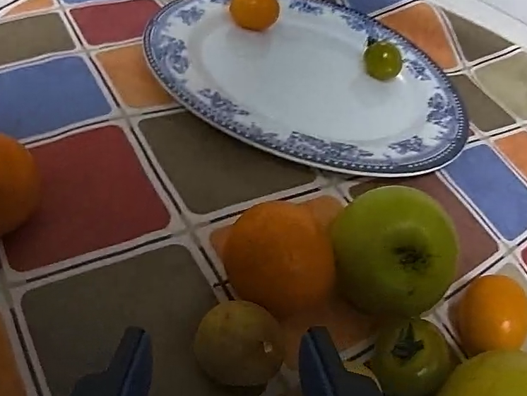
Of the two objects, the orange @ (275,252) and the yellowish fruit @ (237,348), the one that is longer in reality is the orange.
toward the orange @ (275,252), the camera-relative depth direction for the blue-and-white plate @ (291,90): closer
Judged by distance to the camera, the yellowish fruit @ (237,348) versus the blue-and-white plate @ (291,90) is closer.
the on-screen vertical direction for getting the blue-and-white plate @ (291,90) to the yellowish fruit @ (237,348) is down
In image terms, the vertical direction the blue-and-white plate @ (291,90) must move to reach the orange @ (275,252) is down.
